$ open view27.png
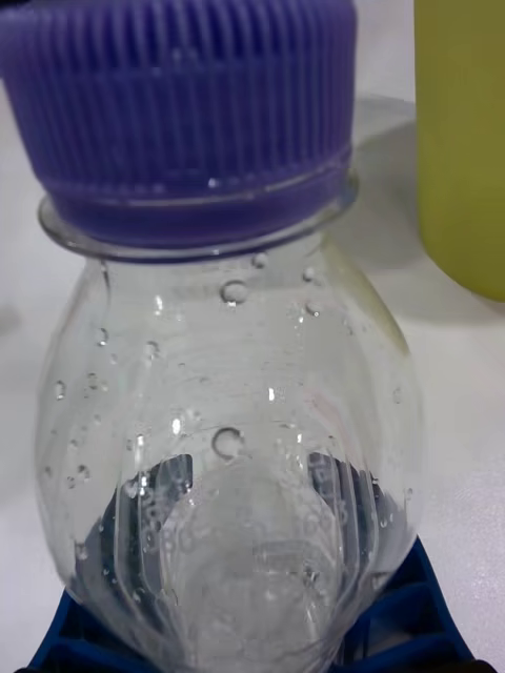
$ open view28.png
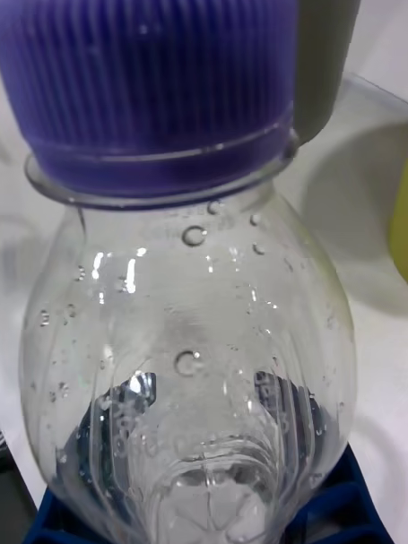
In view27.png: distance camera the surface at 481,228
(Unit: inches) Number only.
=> 9.5
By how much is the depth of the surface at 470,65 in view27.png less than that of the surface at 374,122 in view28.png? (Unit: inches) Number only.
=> 8.7
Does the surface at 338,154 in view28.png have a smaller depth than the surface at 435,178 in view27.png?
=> No
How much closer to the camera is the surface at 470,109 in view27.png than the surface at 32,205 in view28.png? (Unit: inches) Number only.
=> 11.3
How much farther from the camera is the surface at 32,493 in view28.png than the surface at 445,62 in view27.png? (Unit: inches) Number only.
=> 5.9
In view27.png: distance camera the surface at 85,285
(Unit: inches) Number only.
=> 13.8
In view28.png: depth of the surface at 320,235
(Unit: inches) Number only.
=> 14.8
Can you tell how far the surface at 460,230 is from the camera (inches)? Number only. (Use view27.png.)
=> 10.1
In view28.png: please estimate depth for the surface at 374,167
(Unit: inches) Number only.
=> 15.3
